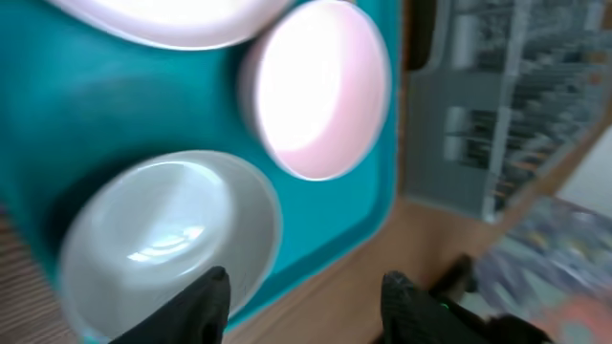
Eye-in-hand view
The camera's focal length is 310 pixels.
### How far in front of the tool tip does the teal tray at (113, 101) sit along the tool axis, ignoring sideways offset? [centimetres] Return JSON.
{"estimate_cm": 10.2}

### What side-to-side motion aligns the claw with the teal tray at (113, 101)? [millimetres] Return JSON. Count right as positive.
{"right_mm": -108}

